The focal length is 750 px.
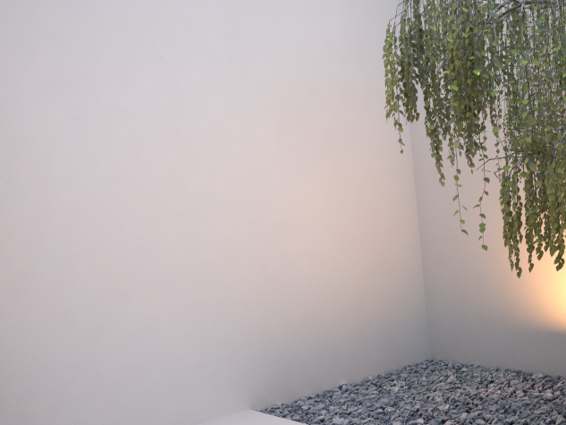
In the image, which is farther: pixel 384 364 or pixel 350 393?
pixel 384 364

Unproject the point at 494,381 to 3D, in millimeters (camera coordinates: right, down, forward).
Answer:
(1323, 1068, 4573)

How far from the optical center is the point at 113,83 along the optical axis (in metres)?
4.47

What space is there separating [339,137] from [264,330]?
1365mm

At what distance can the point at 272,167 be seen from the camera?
16.1 ft

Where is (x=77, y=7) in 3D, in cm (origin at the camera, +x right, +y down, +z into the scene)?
(-101, -103, 441)

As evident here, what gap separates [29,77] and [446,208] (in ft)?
8.42

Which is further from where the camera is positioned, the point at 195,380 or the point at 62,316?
the point at 195,380

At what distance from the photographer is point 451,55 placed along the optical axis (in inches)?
113

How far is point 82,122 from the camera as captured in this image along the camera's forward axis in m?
4.38

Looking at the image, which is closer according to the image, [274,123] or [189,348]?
[189,348]

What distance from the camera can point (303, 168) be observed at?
16.5 feet

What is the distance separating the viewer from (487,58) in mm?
2921

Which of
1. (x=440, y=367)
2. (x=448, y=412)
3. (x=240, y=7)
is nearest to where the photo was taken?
(x=448, y=412)

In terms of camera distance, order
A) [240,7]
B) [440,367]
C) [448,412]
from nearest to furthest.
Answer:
[448,412] → [240,7] → [440,367]

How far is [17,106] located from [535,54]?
2642mm

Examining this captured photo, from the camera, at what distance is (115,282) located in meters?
4.41

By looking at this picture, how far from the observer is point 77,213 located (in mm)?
4335

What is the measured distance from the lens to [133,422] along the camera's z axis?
173 inches

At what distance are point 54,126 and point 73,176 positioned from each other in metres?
0.26

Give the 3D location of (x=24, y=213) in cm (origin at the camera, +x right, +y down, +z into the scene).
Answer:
(-122, 2, 422)

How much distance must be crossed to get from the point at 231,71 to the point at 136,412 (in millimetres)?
2028

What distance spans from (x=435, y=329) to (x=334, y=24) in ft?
7.32
